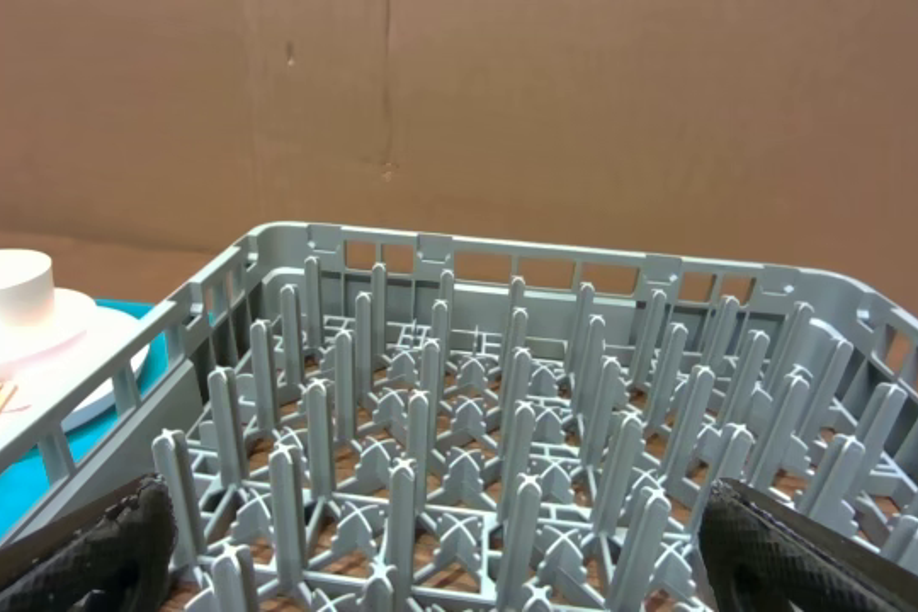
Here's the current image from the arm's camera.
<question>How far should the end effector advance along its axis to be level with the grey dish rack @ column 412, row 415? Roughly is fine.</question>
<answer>Around 155 millimetres to go.</answer>
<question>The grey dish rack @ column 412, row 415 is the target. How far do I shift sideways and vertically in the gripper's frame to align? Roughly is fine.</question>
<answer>It's 13 millimetres to the left and 93 millimetres down.</answer>
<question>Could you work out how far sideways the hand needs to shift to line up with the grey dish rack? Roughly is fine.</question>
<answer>13 millimetres to the left, roughly.</answer>
